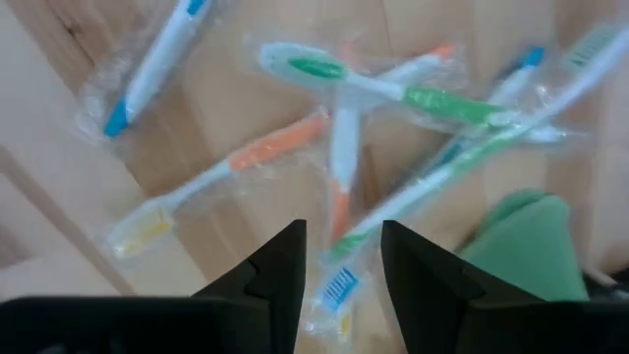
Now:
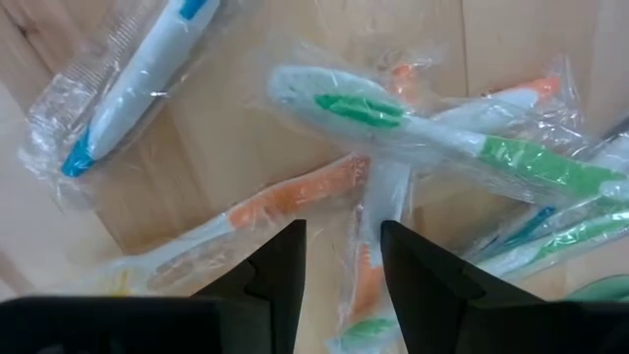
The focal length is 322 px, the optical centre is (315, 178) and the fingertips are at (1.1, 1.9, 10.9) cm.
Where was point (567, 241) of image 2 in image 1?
[470, 159]
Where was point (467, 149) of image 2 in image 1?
[393, 95]
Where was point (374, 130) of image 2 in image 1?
[329, 82]
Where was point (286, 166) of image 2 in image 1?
[269, 120]
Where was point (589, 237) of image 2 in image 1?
[485, 154]
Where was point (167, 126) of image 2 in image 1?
[179, 94]
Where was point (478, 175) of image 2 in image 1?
[404, 114]
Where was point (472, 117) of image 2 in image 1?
[395, 73]
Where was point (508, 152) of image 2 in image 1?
[422, 96]
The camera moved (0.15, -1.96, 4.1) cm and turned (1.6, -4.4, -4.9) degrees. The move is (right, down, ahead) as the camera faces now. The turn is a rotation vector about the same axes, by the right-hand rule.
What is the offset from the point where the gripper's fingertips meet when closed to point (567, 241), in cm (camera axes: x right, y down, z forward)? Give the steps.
In image 1: (470, 159)
Lens distortion: small
With the camera's turn undone = (470, 159) rotated by (-1.6, 4.4, 4.9) degrees = (502, 182)
Disparity in x = 502 - 567 = -65 px
Pixels from centre = 502 - 315 = 187 px
Depth = (focal length * move right - pixels from centre * move ahead) / disparity = (322 * 0.15 - 187 * 4.1) / (-65) = (48.3 - 766.7) / (-65) = -718.4 / (-65) = 11.1 cm
Right of the camera = (x - centre x) * depth / focal length = (567 - 315) * 11.1 / 322 = 8.7 cm
Down from the camera = (y - centre y) * depth / focal length = (241 - 178) * 11.1 / 322 = 2.2 cm
From the fingertips = (right, down, depth) - fingertips = (8.7, 2.2, 11.1) - (1.1, 1.9, 10.9) = (7.6, 0.3, 0.2) cm
Between the fingers? no
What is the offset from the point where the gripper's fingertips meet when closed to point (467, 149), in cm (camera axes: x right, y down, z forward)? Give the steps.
In image 1: (393, 95)
Lens distortion: small
With the camera's turn undone = (393, 95) rotated by (-1.6, 4.4, 4.9) degrees = (426, 111)
Disparity in x = 426 - 467 = -41 px
Pixels from centre = 426 - 315 = 111 px
Depth = (focal length * move right - pixels from centre * move ahead) / disparity = (322 * 0.15 - 111 * 4.1) / (-41) = (48.3 - 455.1) / (-41) = -406.8 / (-41) = 9.9 cm
Right of the camera = (x - centre x) * depth / focal length = (467 - 315) * 9.9 / 322 = 4.7 cm
Down from the camera = (y - centre y) * depth / focal length = (149 - 178) * 9.9 / 322 = -0.9 cm
From the fingertips = (right, down, depth) - fingertips = (4.7, -0.9, 9.9) - (1.1, 1.9, 10.9) = (3.6, -2.8, -1.0) cm
Between the fingers? no
